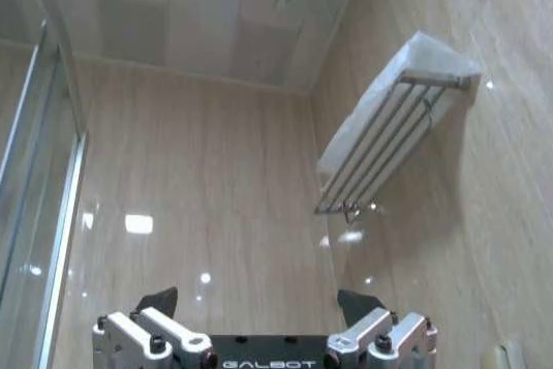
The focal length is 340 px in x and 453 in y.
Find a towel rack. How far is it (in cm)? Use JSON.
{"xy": [386, 130], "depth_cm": 96.6}
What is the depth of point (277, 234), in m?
1.45
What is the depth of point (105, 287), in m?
1.19
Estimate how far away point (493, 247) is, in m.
0.77
